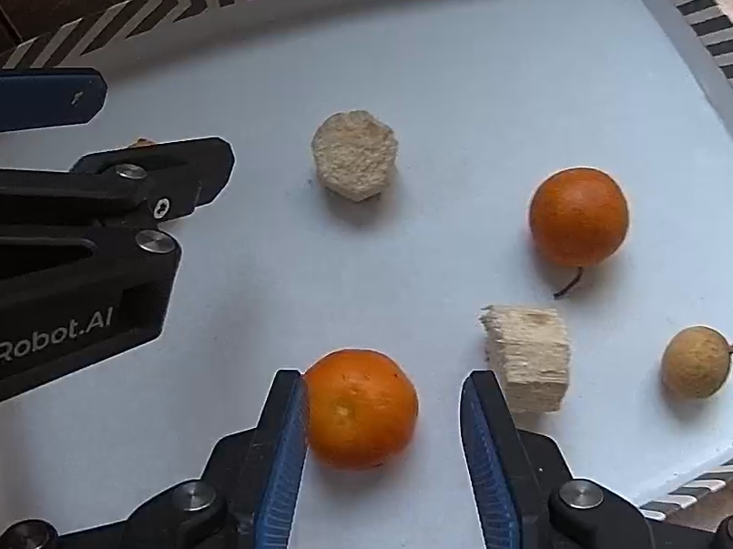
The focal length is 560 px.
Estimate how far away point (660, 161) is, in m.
0.198
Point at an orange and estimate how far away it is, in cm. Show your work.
Pixel: (358, 391)
Endpoints: (358, 350), (365, 468)
Size in the image = sqrt((365 - 358)**2 + (468 - 350)**2) = 118 px
True size ~ 3.2 cm
Depth = focal length * true size / size in the image = 560 * 3.2 / 118 = 15.2 cm
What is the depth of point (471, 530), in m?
0.150
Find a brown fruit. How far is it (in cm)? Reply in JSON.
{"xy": [697, 358], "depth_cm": 14.6}
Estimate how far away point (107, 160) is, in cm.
10.6
